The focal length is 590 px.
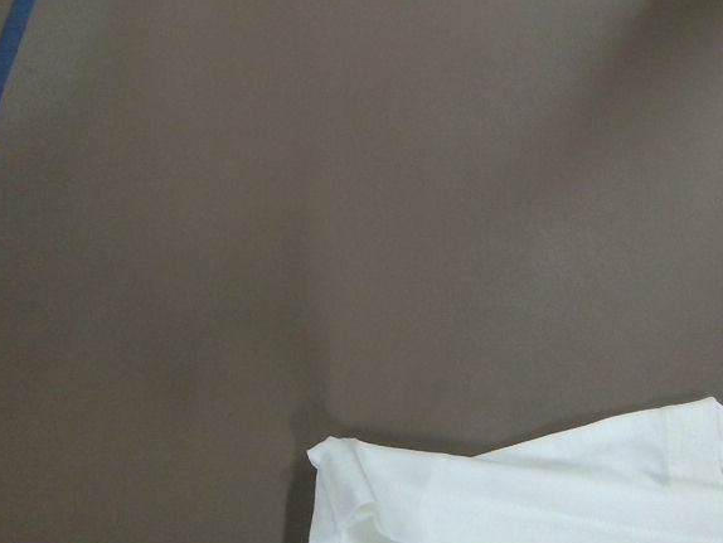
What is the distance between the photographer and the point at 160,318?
9.90 inches

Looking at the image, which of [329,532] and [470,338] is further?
[470,338]

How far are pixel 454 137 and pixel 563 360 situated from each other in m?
0.12

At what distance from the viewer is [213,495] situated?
23.4 centimetres

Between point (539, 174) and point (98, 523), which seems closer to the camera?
point (98, 523)

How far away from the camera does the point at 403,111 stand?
0.979 feet

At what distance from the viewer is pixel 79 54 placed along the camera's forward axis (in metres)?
0.28

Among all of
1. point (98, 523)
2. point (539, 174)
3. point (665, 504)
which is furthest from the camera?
point (539, 174)

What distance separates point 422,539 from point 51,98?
0.26 meters

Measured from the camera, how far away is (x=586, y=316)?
0.917ft

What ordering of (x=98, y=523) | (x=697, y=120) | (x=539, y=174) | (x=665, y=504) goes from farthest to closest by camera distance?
(x=697, y=120) > (x=539, y=174) > (x=665, y=504) > (x=98, y=523)

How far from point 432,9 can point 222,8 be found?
111mm

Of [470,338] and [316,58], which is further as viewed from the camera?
[316,58]

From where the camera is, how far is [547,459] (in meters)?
0.26

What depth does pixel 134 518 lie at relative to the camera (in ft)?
0.75

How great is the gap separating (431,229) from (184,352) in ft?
0.41

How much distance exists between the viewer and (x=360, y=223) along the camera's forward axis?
0.28m

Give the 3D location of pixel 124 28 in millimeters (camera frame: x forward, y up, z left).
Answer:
(290, 119, 116)

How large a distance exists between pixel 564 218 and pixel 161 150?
198mm

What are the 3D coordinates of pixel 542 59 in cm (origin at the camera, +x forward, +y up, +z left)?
(32.0, 11.5, -9.8)

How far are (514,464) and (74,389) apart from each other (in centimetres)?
18.7

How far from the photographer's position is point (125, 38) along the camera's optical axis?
28.8 centimetres

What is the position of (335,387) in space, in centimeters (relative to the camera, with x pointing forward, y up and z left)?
(25.3, -5.0, 1.1)
